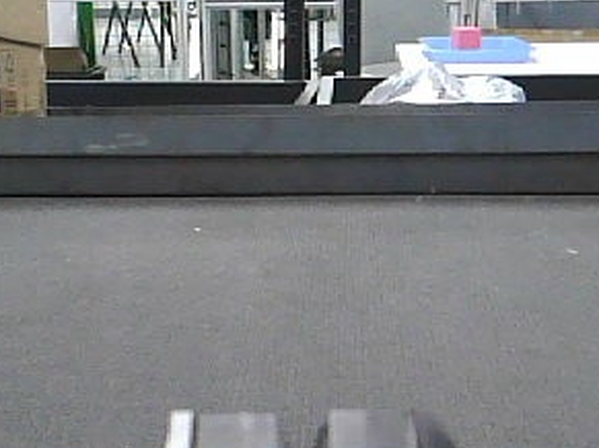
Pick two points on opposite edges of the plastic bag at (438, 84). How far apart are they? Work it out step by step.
Actual span ~ 21.3 cm
Edges: (379, 84), (511, 84)
Span in pixels = 511 - 379 = 132 px
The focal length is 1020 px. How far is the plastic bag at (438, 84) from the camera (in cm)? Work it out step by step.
Distance = focal length * actual span / span in pixels = 1020 * 21.3 / 132 = 164.6 cm
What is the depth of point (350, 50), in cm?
190.8
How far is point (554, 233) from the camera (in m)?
0.804
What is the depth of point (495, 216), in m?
0.858
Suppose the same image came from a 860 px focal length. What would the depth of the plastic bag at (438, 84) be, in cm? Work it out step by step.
Distance = focal length * actual span / span in pixels = 860 * 21.3 / 132 = 138.8 cm
